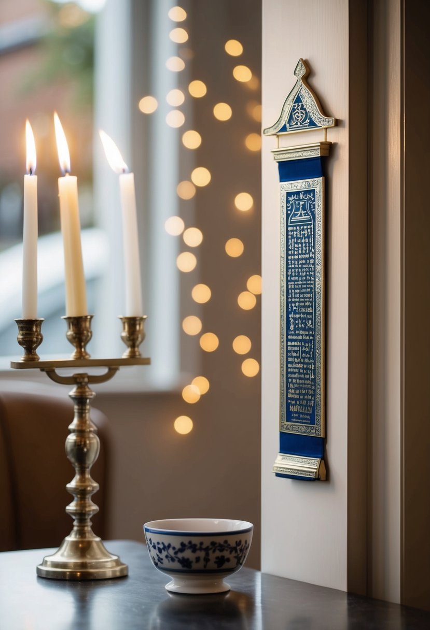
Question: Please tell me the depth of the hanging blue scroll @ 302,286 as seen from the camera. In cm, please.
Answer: Around 149.0 centimeters.

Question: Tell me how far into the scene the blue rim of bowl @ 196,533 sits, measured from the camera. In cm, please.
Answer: Around 135.2 centimeters.

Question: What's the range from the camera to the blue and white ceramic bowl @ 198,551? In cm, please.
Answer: Around 135.1 centimeters.

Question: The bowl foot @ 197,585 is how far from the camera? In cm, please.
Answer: Around 138.2 centimeters.

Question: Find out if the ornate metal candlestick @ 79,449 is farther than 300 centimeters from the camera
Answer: No.

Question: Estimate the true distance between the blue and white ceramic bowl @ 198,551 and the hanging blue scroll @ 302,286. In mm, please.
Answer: Around 319 millimeters.

